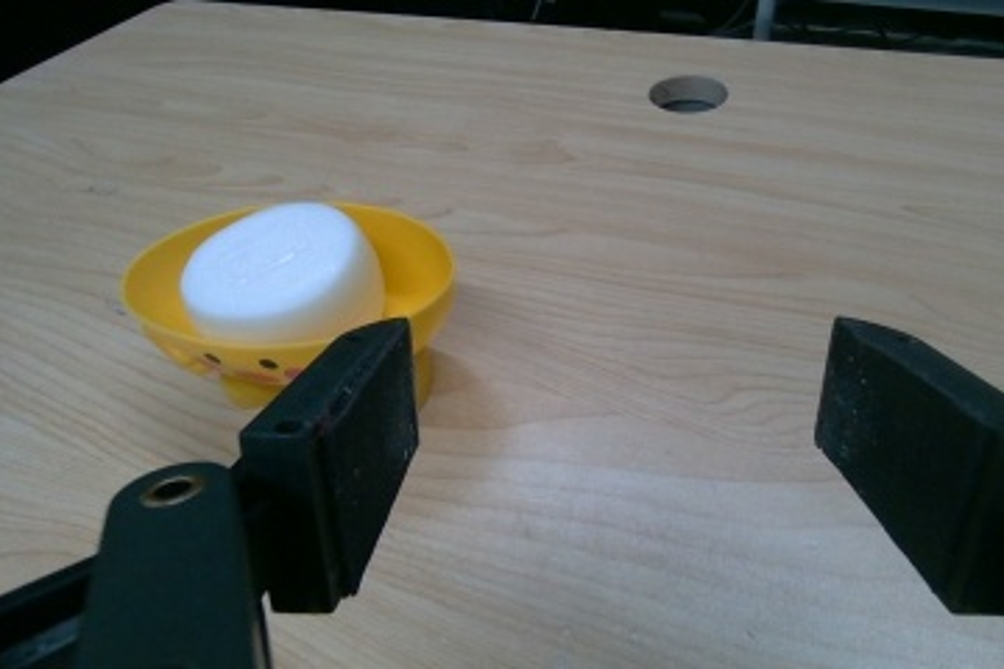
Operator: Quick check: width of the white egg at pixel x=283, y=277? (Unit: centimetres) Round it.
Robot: Roughly 6 centimetres.
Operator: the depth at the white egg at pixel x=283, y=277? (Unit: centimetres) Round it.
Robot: Roughly 20 centimetres.
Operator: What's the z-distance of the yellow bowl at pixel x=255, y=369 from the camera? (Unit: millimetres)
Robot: Roughly 200 millimetres.
